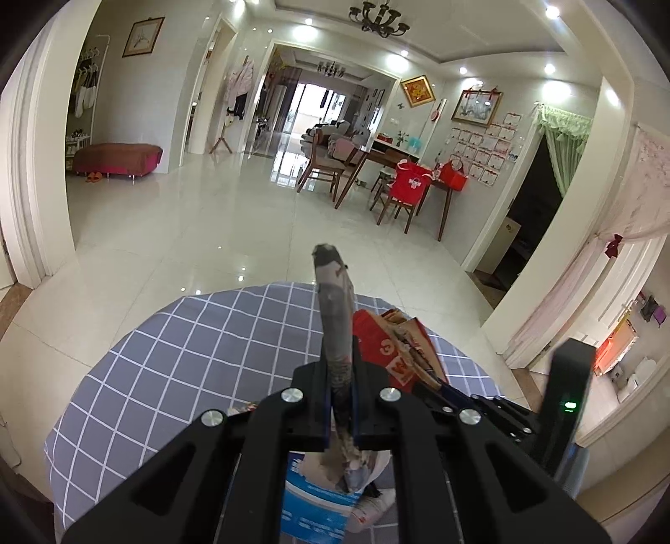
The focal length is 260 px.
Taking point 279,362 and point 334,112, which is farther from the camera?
point 334,112

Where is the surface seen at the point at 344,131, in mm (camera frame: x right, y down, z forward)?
(127, -2788, 4269)

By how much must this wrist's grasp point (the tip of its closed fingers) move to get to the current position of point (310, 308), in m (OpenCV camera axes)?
(-0.037, 0.003, 0.215)

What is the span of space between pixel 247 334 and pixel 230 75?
407.6 centimetres

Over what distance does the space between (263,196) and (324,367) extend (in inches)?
103.53

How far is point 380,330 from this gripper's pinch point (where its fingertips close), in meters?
0.12

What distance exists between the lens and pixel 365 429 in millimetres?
68

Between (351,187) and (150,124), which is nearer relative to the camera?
(150,124)

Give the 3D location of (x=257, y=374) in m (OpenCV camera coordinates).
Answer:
(-0.080, 0.095, 0.237)

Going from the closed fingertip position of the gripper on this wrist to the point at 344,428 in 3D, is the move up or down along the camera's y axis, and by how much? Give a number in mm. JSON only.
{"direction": "down", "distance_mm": 23}

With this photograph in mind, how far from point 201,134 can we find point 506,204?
4.00 m

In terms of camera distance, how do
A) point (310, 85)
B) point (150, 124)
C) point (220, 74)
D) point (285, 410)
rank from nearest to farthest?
point (285, 410) < point (150, 124) < point (220, 74) < point (310, 85)

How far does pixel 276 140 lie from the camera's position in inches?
168.18

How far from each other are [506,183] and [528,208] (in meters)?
0.38

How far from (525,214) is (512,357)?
5.425 ft

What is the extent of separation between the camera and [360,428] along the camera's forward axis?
0.07 meters

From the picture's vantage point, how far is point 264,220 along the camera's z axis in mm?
2037

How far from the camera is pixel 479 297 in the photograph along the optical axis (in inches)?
87.95

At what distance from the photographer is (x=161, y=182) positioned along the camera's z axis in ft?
6.78

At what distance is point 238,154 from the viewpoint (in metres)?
3.62

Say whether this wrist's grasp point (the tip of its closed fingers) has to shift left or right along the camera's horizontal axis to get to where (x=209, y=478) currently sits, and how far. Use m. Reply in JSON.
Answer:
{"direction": "left", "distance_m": 0.032}

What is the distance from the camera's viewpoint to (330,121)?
4.39 metres

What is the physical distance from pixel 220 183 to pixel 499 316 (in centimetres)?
289.6

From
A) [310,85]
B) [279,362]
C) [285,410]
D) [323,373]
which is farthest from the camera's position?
[310,85]

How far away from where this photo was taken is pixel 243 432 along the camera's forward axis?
6.6cm

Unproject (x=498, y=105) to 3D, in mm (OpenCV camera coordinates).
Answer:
(1933, -2095, 2101)

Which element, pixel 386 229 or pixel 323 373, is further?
pixel 386 229
